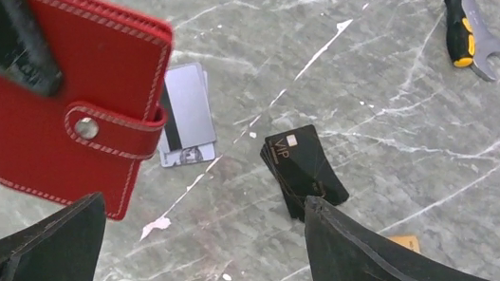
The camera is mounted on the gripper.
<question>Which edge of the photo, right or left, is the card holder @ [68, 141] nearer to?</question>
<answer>Left.</answer>
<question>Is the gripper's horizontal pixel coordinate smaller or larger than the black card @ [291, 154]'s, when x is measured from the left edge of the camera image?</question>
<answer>Smaller.</answer>
